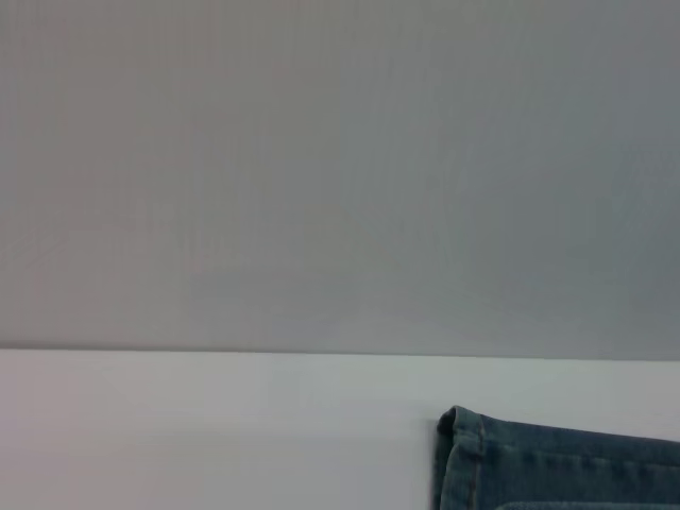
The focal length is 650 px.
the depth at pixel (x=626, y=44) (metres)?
0.299 metres

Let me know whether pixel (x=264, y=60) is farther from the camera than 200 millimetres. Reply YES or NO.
YES

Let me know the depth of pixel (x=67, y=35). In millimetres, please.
278 millimetres

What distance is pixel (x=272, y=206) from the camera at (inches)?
13.9 inches

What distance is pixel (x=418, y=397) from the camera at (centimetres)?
42.6 centimetres

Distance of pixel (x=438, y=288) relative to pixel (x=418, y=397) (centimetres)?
7.5 centimetres

